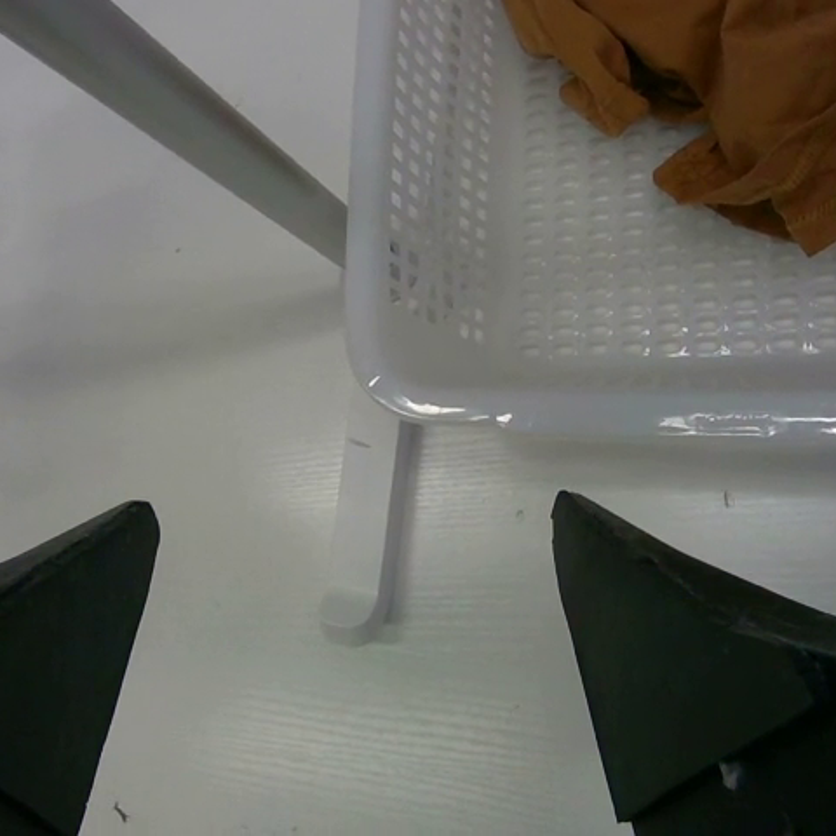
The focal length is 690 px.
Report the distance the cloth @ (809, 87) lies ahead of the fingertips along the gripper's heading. about 0.171 m
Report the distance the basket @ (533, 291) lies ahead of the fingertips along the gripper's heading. about 0.195 m
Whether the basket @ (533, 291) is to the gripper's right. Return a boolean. true
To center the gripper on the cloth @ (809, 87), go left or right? right
